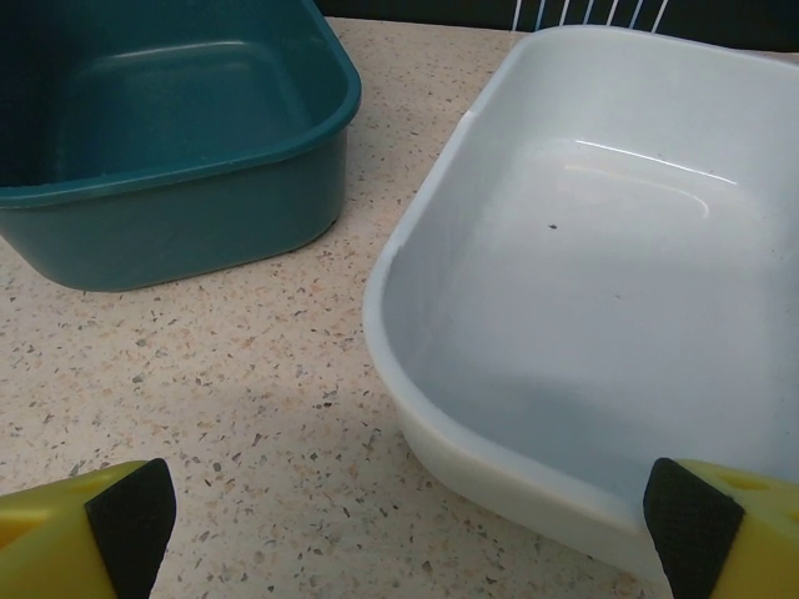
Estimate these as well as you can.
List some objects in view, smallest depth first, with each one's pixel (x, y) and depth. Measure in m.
white plastic tub: [594, 278]; 0.225 m
teal plastic tub: [144, 142]; 0.274 m

